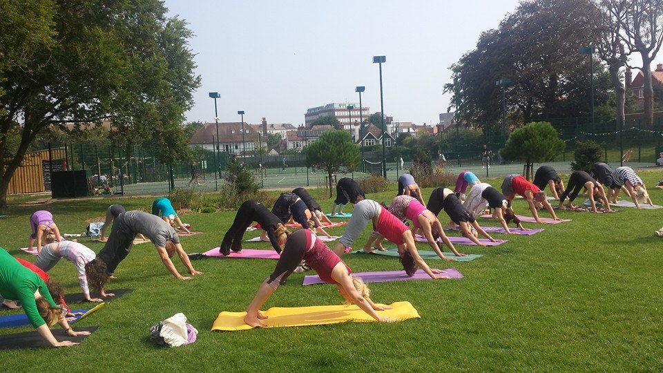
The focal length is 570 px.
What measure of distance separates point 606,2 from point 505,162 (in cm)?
1939

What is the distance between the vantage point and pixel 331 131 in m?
25.9

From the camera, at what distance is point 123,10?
24.0 meters

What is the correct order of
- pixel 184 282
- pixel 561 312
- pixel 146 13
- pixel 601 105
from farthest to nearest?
pixel 601 105
pixel 146 13
pixel 184 282
pixel 561 312

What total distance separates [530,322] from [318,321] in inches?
99.3

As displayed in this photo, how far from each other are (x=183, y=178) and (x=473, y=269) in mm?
34556

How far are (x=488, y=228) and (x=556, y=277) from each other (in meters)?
5.48

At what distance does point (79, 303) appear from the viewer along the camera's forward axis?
332 inches

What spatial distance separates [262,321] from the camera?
700 cm

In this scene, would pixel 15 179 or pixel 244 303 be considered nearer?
pixel 244 303

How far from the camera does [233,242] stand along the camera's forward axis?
1152cm

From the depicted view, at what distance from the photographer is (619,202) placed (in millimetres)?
18203

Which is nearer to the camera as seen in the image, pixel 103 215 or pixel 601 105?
pixel 103 215

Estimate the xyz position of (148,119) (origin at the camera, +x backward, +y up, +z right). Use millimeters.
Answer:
(-25125, 2994, -8122)

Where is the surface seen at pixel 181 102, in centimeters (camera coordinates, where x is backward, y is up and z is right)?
(-4031, 599, -1067)

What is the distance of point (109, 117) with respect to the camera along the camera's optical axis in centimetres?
2423

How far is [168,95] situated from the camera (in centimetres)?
2992

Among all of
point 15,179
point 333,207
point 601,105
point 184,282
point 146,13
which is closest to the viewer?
point 184,282

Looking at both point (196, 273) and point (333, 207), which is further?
point (333, 207)

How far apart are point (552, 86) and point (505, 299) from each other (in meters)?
54.2

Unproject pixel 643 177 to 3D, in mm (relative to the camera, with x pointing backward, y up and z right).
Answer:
(-26578, 438, 14665)

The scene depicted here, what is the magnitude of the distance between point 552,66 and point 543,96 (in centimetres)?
362

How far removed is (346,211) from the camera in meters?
19.6
